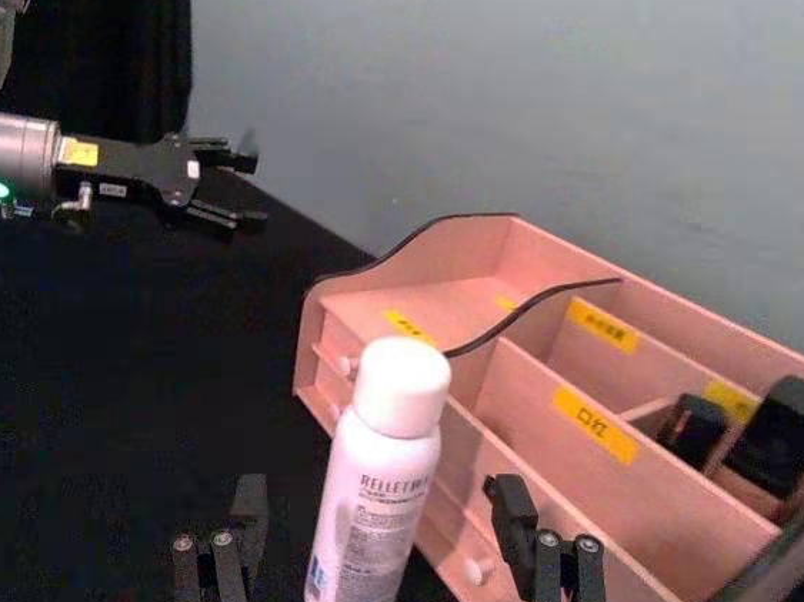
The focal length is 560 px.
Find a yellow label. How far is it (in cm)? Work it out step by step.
Location: (584, 417)
Edges: (555, 392), (635, 457)
Size in pixels = sqrt((635 - 555)^2 + (457 - 392)^2) = 103 px
Physical size ≈ 5.0 cm
Depth = focal length * physical size / size in pixels = 560 * 5.0 / 103 = 27.2 cm
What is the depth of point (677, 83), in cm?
41.1
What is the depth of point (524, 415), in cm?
32.2
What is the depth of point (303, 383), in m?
0.42
